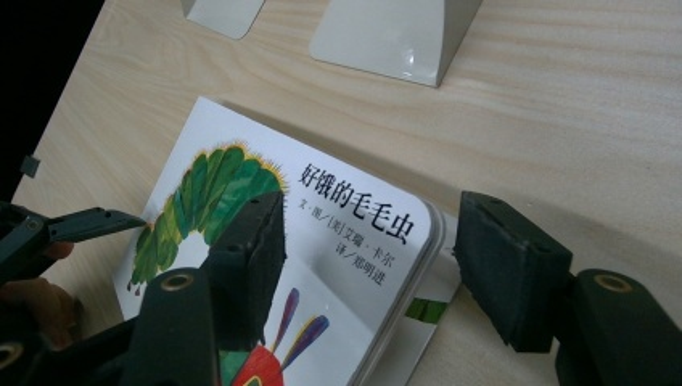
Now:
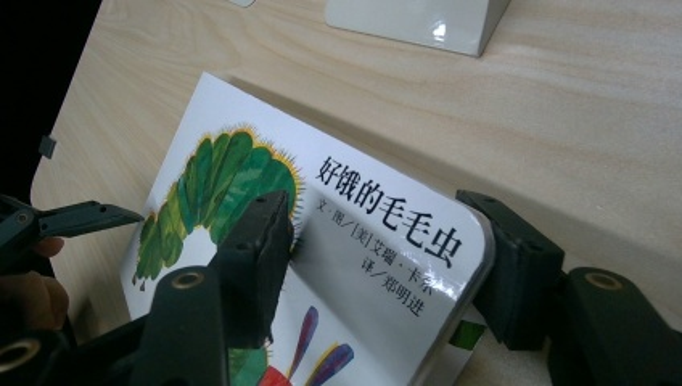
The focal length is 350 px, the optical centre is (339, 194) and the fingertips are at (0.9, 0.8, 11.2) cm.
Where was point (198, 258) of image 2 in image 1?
[191, 259]
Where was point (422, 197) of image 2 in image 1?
[384, 191]
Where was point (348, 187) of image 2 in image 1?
[325, 187]
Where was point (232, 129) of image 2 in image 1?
[225, 145]
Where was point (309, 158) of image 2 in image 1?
[293, 166]
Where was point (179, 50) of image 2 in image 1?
[172, 76]
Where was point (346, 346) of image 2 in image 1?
[322, 317]
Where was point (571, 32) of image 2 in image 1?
[505, 70]
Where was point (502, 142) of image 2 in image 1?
[456, 155]
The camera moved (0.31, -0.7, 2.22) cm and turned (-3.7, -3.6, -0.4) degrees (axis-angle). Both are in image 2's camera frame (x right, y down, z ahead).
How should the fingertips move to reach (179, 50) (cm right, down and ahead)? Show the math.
Same point in image 1: (172, 76)
Lens distortion: small
With the camera's turn undone = (172, 76) rotated by (3.7, 3.6, 0.4) degrees = (196, 53)
Parallax in x = 196 − 179 = 17 px
Pixels from centre = 196 − 339 = -143 px
Depth = (focal length × move right − pixels from centre × move ahead) / parallax = (350 × 0.31 − (-143) × 2.22) / 17 = (108.5 − (-317.46)) / 17 = 425.96 / 17 = 25.1 cm
Right of the camera = (x − centre x) × depth / focal length = (179 − 339) × 25.1 / 350 = -11.5 cm
Down from the camera = (y − centre y) × depth / focal length = (50 − 194) × 25.1 / 350 = -10.3 cm
Offset = (right, down, depth) − fingertips = (-11.5, -10.3, 25.1) − (0.9, 0.8, 11.2) = (-12.4, -11.1, 13.9) cm
If I closed now, would that point be between the fingertips? no
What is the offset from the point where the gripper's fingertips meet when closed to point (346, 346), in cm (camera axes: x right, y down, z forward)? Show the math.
Same point in image 1: (322, 317)
Lens distortion: small
With the camera's turn undone = (322, 317) rotated by (3.7, 3.6, 0.4) degrees = (343, 292)
Parallax in y = 292 − 346 = -54 px
Pixels from centre = 292 − 194 = 98 px
Depth = (focal length × move down − pixels from centre × move ahead) / parallax = (350 × (-0.7) − 98 × 2.22) / (-54) = (-245 − 217.56) / (-54) = -462.56 / (-54) = 8.6 cm
Right of the camera = (x − centre x) × depth / focal length = (346 − 339) × 8.6 / 350 = 0.2 cm
Down from the camera = (y − centre y) × depth / focal length = (346 − 194) × 8.6 / 350 = 3.7 cm
Offset = (right, down, depth) − fingertips = (0.2, 3.7, 8.6) − (0.9, 0.8, 11.2) = (-0.7, 2.9, -2.6) cm
If I closed now, would that point be between the fingertips? no
